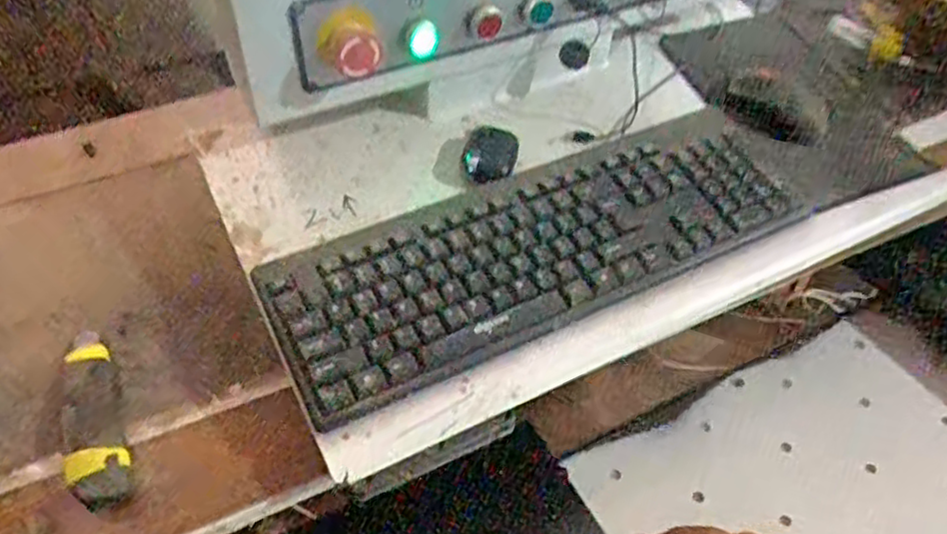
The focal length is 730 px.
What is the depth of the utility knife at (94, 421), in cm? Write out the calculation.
Opposite edges: (80, 333), (102, 507)
Real span parallel to the image plane ≈ 12.6 cm
Span in pixels = sqrt((102 - 80)^2 + (507 - 333)^2) = 175 px
Distance = focal length * real span / span in pixels = 730 * 12.6 / 175 = 52.6 cm
